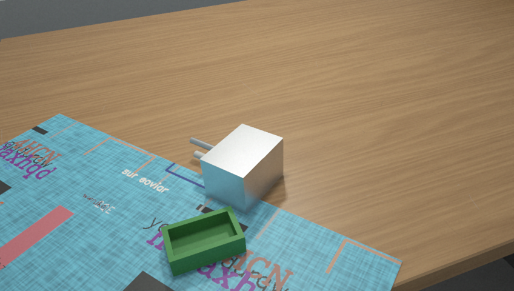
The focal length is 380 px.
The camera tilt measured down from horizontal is 37°.
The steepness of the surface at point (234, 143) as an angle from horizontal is 0°.
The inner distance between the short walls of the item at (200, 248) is 64 millimetres.
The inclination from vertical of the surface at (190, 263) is 0°.
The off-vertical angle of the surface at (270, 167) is 0°.
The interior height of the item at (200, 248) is 17 millimetres.
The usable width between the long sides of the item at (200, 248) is 34 millimetres.
